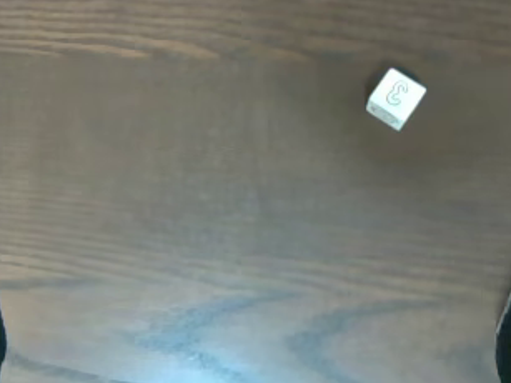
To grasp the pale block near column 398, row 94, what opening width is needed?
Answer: Maybe 0.031 m.
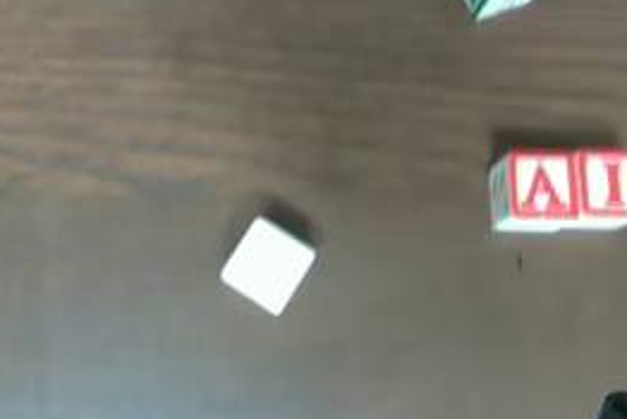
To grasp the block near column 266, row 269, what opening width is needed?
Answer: Maybe 0.031 m.
